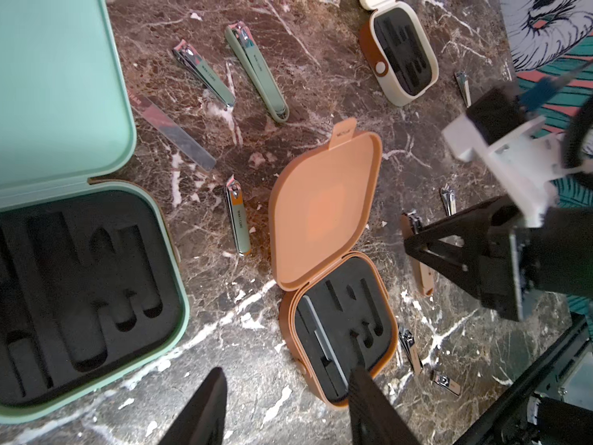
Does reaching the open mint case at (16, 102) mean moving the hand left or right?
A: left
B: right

A

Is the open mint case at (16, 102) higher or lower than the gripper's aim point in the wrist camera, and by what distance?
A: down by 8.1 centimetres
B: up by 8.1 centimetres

B

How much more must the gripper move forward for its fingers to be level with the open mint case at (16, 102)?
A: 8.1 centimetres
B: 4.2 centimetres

A

